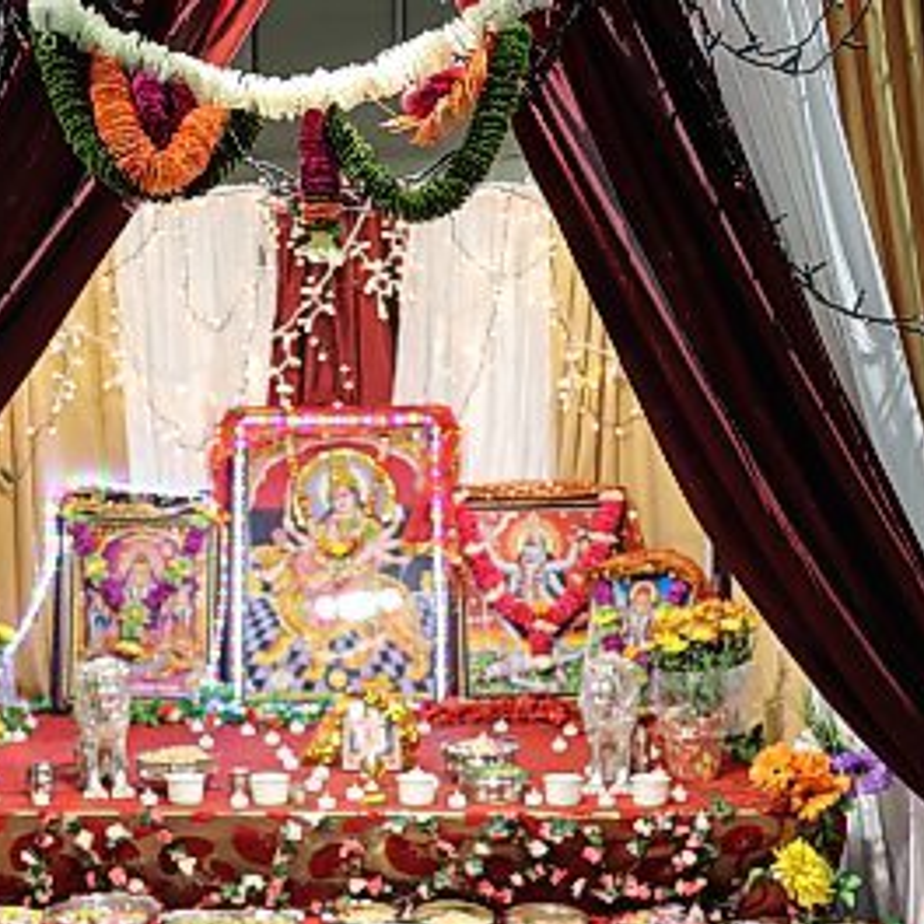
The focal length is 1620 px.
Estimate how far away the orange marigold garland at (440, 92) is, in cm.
261.5
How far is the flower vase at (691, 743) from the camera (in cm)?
363.7
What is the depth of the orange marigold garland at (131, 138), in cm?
237.3
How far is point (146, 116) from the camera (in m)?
2.36
